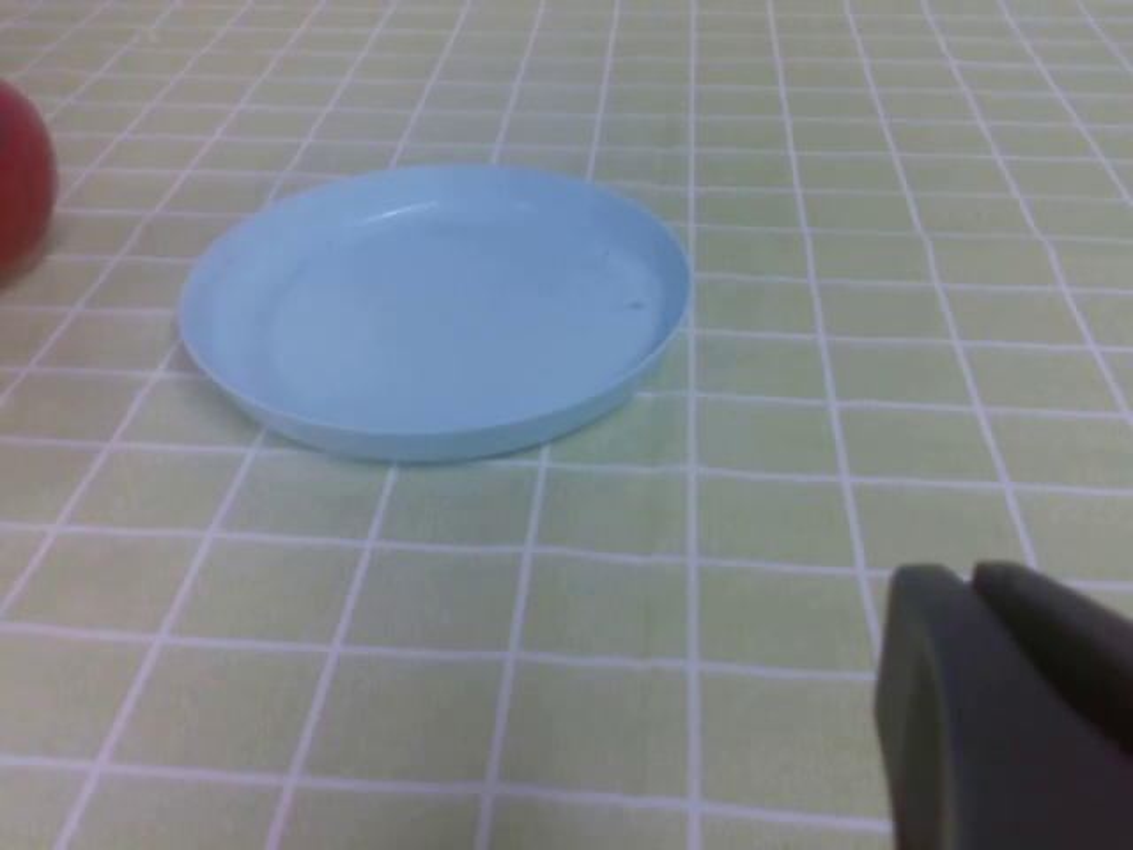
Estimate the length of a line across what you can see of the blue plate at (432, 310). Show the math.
Actual size ≈ 19.0 cm
Edge pixels: (179, 325), (689, 302)
Size in the image = √((689 - 179)² + (325 - 302)²) = 511 px
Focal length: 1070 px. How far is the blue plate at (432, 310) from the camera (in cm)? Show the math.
Depth = focal length · actual size / size in the image = 1070 · 19.0 / 511 = 39.8 cm
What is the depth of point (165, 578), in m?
0.322
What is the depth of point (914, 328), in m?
0.421
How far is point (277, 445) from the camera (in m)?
0.369
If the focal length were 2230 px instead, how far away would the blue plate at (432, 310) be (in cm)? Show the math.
Depth = focal length · actual size / size in the image = 2230 · 19.0 / 511 = 82.9 cm
